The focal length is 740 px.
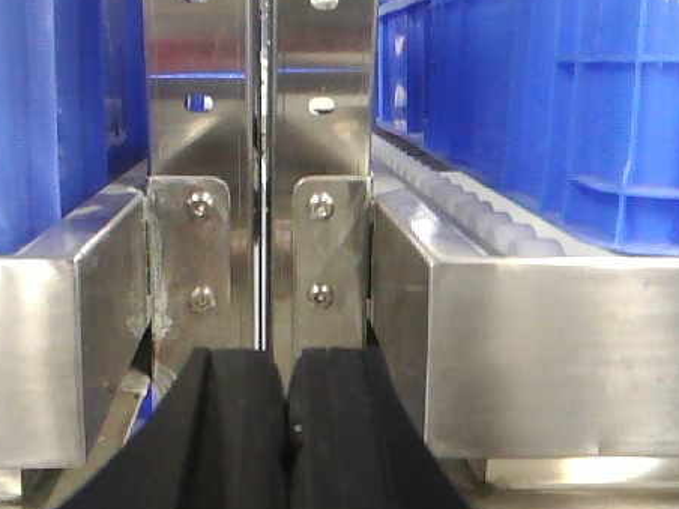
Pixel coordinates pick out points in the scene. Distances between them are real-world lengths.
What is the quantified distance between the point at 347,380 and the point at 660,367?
0.599 feet

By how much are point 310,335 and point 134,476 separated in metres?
0.279

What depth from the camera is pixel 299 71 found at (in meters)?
0.320

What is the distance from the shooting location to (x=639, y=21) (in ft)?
0.998

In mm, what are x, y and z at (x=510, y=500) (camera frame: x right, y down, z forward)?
(61, 89, 288)

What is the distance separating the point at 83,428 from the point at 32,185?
0.369 feet

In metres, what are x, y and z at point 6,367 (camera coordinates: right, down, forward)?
(-0.102, 0.035, 0.224)

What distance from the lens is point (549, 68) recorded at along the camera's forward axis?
381 mm

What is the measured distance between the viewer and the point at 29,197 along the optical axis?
0.962 feet

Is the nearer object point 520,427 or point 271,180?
point 520,427

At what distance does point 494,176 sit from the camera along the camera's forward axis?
0.467 m

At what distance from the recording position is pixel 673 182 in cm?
31.1

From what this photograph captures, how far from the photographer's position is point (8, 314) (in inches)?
8.72

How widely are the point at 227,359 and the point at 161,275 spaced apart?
24.5 centimetres

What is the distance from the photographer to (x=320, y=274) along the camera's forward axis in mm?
356

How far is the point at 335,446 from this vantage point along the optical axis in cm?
8.6

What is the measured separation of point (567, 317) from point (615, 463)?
78 mm

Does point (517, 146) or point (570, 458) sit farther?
point (517, 146)

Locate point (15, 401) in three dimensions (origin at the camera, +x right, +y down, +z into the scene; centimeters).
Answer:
(-9.9, 4.5, 22.6)

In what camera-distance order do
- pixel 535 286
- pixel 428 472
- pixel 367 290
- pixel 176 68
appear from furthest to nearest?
1. pixel 367 290
2. pixel 176 68
3. pixel 535 286
4. pixel 428 472

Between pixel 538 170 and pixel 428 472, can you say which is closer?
pixel 428 472

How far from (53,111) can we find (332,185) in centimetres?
12.8

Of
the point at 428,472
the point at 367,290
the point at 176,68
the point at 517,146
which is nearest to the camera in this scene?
the point at 428,472
